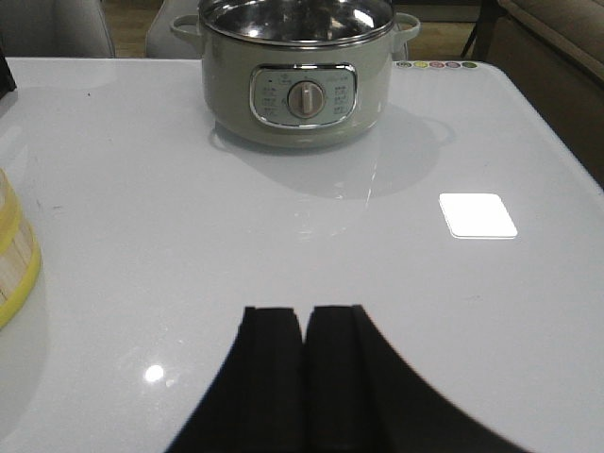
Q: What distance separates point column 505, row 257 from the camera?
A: 454 mm
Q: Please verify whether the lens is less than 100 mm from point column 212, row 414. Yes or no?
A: Yes
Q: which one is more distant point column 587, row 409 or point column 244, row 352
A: Point column 587, row 409
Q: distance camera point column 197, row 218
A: 485 mm
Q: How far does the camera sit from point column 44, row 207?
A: 493 mm
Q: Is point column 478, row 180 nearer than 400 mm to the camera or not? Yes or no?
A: No
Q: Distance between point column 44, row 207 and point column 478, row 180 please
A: 484 mm
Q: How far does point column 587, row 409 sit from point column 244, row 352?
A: 347 mm
